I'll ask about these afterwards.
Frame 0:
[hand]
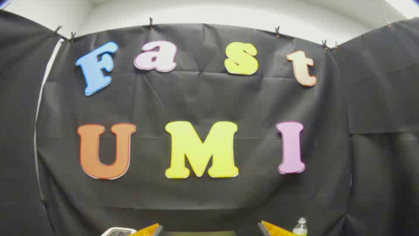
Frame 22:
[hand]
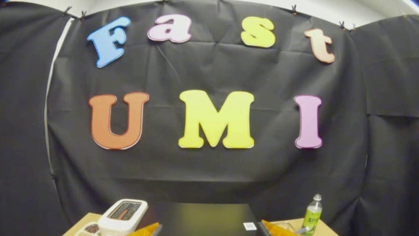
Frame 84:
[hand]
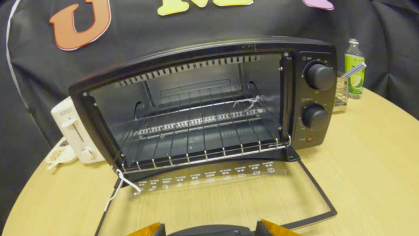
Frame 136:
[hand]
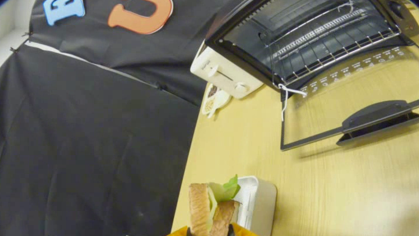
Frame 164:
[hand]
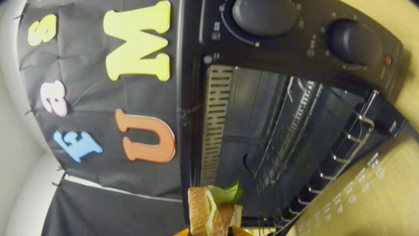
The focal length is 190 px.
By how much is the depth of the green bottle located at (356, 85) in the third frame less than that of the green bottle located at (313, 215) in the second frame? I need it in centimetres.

9.4

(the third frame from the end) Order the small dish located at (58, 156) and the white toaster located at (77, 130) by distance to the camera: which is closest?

white toaster

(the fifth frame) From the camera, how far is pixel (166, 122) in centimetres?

77.2

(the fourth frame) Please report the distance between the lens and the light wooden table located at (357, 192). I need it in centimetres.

16.8

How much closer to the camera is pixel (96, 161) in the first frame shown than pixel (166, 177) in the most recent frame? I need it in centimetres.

15.0

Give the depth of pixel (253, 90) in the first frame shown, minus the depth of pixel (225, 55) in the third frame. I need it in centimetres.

85.6

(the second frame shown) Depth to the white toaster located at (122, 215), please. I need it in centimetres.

45.1

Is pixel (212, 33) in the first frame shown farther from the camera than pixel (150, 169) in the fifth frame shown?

yes

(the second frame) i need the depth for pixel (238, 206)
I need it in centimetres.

51.2

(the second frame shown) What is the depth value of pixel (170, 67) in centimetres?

94.0

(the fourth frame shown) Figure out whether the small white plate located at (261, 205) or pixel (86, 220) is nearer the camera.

small white plate located at (261, 205)

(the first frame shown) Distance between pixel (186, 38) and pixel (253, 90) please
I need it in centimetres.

56.5

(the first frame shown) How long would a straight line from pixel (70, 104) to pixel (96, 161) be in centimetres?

43.0

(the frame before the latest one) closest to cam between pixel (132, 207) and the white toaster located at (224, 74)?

white toaster located at (224, 74)

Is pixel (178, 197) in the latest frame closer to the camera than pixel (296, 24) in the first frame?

yes

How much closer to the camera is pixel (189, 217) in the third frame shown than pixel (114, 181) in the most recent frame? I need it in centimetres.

87.5

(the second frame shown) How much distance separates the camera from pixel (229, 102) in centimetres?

90.5

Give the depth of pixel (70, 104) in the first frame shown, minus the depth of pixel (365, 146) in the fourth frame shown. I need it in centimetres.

69.3

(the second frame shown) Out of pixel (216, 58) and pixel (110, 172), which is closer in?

pixel (110, 172)

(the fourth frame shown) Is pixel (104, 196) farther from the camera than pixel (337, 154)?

yes

